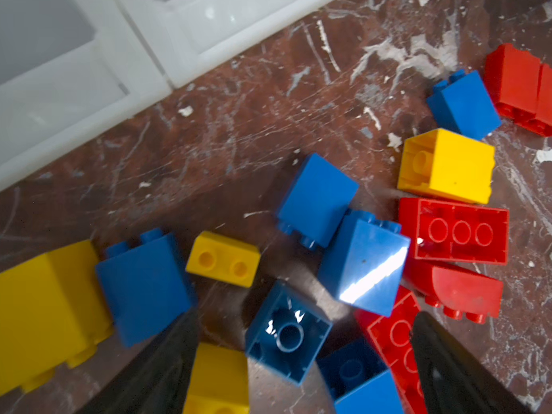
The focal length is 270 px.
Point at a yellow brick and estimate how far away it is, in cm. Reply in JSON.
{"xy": [34, 320], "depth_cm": 10.4}
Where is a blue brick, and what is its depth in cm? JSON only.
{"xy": [365, 256], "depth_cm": 13.4}
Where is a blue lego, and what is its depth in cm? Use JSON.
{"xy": [291, 327], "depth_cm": 13.8}
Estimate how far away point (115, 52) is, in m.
0.10
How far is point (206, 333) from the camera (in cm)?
14.3
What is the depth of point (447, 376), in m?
0.07
